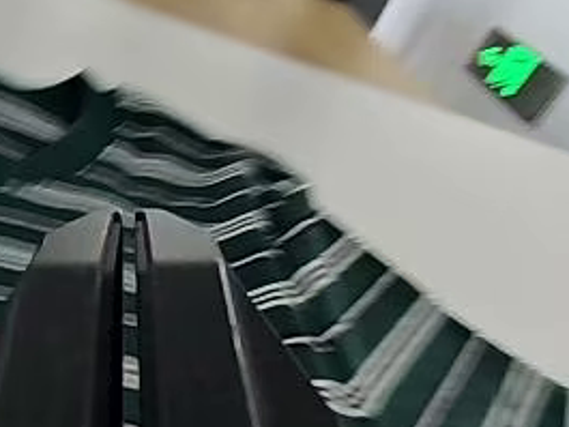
How far does the point at column 494, row 413 sit from the point at column 170, row 395, in mm?
Answer: 219mm
Along the viewing direction, how far away is the point at column 398, row 342, in mm?
Answer: 262mm
For the log: distance between the point at column 398, row 342 and the point at column 355, row 395, in mm?
Answer: 42mm
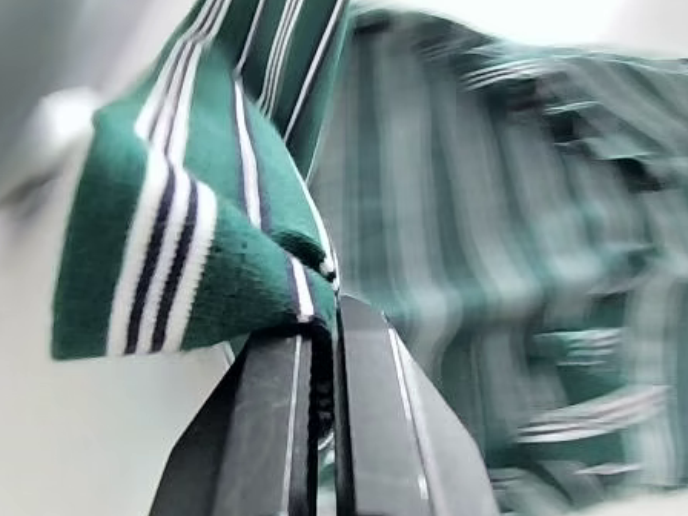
How far does the point at column 361, row 82 sit from the point at column 95, row 278, in mm?
Answer: 236mm
Along the viewing direction, how far away is the point at column 581, row 352, in mm?
Answer: 206mm
For the log: distance between the point at column 386, row 347 and the point at column 271, row 192, in mm?
Answer: 45mm
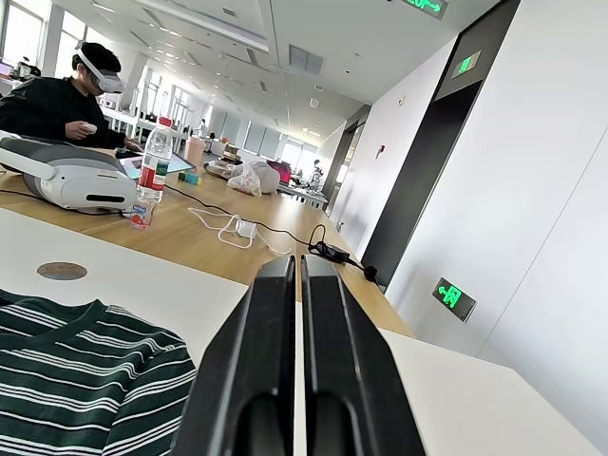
How far does the point at column 364, row 333 sit from the point at column 146, row 397, in mm?
Answer: 249mm
Along the viewing direction, how far away is the point at column 115, row 335, in mm?
Answer: 291mm
For the log: distance between the point at column 203, row 212 and the point at column 115, row 335, in mm?
Answer: 617mm
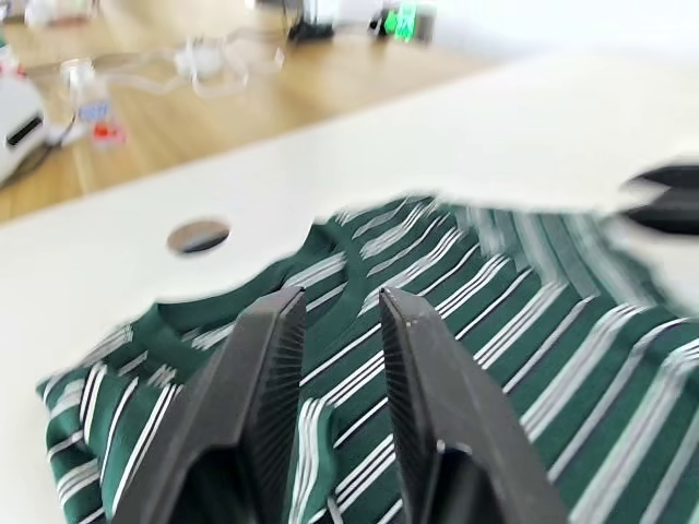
How far does the point at column 126, row 145 sit from the point at column 564, row 426, in mm?
Answer: 542mm
Along the viewing direction, how far away is the point at column 435, row 328, in mm?
Answer: 70mm
For the log: distance between the point at column 435, row 328 and the point at column 529, row 341, in mm?
Answer: 175mm
